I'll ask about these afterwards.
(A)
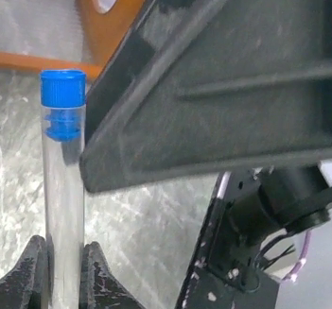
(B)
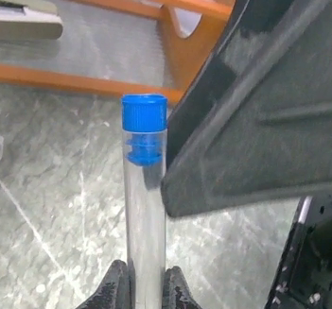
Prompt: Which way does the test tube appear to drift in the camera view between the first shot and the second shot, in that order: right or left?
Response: right

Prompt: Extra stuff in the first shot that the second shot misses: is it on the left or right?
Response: right

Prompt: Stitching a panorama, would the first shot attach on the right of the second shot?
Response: yes

